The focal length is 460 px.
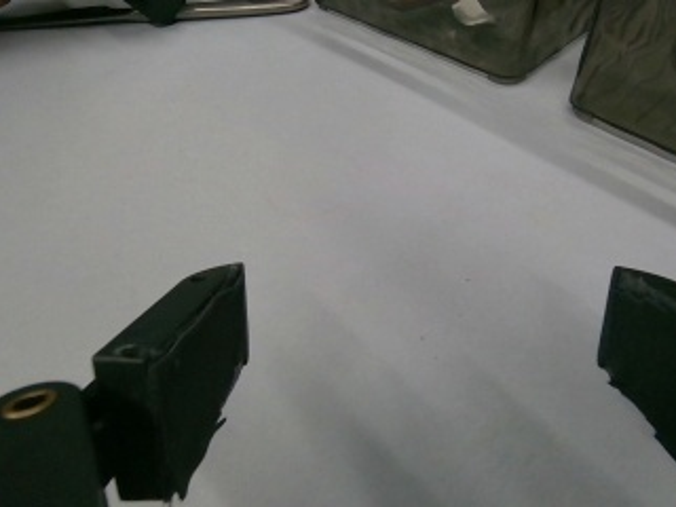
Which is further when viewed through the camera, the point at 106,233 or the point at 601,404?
the point at 106,233

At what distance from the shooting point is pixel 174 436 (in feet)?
0.225

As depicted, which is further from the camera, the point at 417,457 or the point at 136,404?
the point at 417,457

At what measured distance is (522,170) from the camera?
0.172 m

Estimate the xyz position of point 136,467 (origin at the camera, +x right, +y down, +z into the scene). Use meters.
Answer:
(-0.029, 0.031, 0.068)

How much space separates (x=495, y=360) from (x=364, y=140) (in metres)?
0.110

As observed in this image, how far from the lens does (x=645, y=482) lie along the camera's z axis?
0.104m

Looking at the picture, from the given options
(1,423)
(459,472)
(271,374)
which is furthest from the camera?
(271,374)

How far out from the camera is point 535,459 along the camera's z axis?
0.366 ft

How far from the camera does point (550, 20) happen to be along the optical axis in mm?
194

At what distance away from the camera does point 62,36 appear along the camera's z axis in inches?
11.97

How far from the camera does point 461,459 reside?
4.52 inches

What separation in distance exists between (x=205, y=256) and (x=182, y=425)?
106 mm

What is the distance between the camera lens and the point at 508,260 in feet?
0.487

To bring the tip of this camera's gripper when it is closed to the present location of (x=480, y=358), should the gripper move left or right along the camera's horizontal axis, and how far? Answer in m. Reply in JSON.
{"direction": "right", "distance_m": 0.023}

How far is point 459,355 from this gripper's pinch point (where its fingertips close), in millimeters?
34

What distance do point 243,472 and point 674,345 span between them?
105 millimetres

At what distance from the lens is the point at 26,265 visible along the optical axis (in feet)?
0.600

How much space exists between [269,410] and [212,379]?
5.6 cm

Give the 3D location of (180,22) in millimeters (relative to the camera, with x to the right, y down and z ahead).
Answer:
(-97, -144, 294)

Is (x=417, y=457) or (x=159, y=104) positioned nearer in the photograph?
(x=417, y=457)

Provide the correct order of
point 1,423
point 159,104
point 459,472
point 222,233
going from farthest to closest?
point 159,104
point 222,233
point 459,472
point 1,423

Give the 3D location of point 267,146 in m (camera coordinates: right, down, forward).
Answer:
(-0.031, -0.047, 0.205)

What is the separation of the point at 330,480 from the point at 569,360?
7.4cm

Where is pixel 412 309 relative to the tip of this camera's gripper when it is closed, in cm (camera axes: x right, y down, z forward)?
(0.5, 0.9, 3.3)

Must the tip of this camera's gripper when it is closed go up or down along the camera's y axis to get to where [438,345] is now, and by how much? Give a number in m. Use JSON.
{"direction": "down", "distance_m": 0.019}

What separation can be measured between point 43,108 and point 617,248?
0.279 metres
